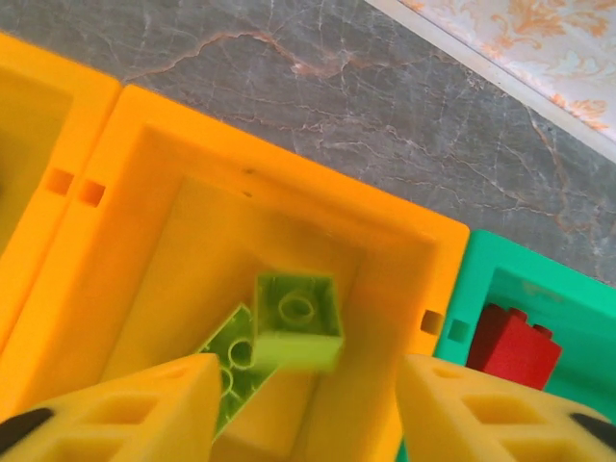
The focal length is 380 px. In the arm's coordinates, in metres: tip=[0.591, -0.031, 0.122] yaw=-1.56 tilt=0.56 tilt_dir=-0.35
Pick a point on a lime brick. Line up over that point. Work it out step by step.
Lime brick: at (296, 322)
Spot straight below the gripper: (275, 326)
Gap right in the picture ~ 0.010 m
Gap up in the picture ~ 0.001 m
Picture right, in the arm's axes = (cos(yaw), sin(yaw)) = (cos(-1.56), sin(-1.56)) = (0.011, -1.000)
Picture up, in the arm's axes = (-sin(yaw), cos(yaw)) = (1.000, 0.011)
Move = gap right * picture right + gap up * picture up = 0.010 * (0.011, -1.000) + 0.001 * (1.000, 0.011) = (0.001, -0.010) m
New position = tip + move = (0.591, -0.031) + (0.001, -0.010) = (0.592, -0.041) m
Length of the move = sqrt(0.001**2 + (-0.010)**2) = 0.010 m
Lined up before moving (within 0.02 m)? 0.010 < 0.02, so yes
